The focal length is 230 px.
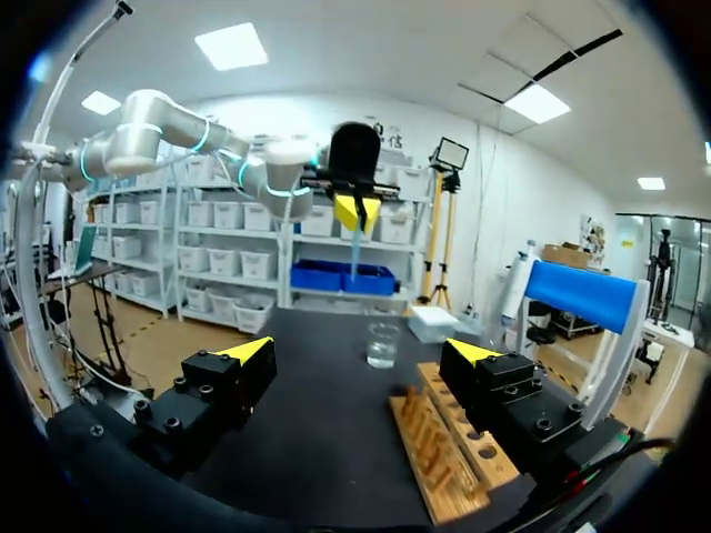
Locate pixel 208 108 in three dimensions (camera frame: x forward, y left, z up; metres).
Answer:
(2.053, 1.943, 1.930)

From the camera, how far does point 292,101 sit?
2.16 metres

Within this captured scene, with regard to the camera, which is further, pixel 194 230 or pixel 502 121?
pixel 502 121

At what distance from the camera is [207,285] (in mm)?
2105

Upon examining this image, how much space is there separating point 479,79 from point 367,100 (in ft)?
4.18

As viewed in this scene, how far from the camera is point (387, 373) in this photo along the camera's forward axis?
44.4 centimetres

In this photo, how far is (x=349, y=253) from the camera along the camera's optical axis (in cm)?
242.1

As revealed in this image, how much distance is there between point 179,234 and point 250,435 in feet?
8.81

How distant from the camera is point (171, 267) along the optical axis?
206.1 cm

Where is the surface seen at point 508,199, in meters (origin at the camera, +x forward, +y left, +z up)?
(2.520, -1.905, 0.773)

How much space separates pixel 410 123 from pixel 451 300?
2.10 metres

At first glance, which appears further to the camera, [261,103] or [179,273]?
[261,103]

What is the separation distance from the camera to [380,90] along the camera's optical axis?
2110mm

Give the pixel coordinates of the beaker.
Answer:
(383, 345)

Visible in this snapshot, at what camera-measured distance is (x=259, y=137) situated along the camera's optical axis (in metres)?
1.70

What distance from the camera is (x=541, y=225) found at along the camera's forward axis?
2603 mm

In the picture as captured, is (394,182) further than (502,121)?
No

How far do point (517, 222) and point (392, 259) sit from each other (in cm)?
179.3
